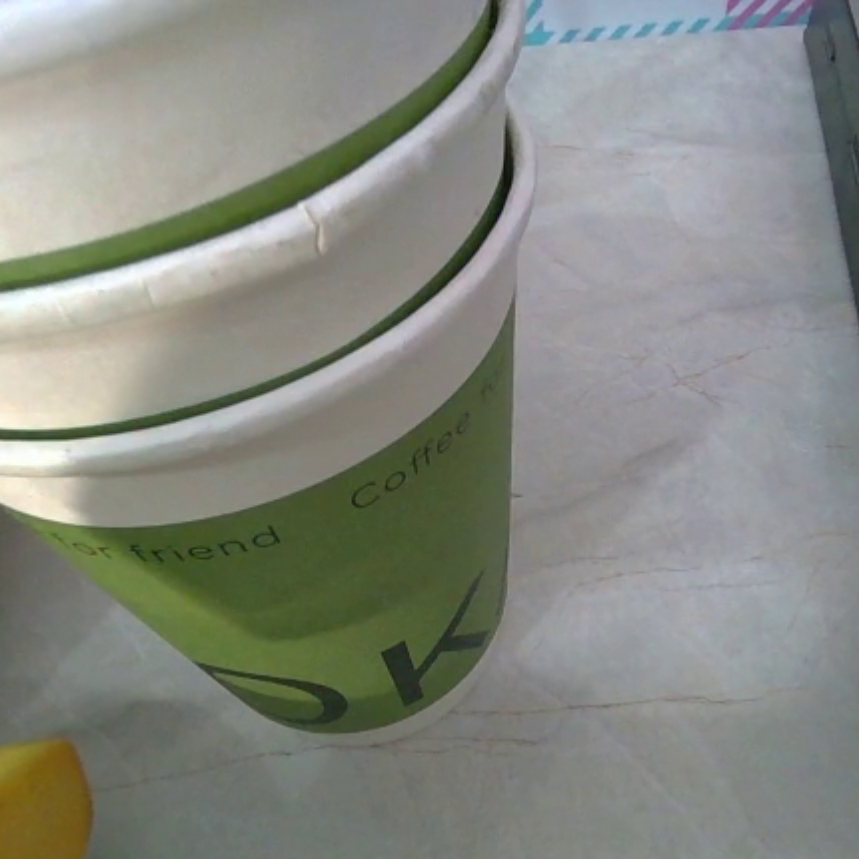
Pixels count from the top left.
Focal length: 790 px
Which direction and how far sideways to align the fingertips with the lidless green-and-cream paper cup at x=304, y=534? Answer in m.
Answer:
Left: 0.021 m.
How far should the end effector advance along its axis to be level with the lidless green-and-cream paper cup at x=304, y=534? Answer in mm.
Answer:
~14 mm.
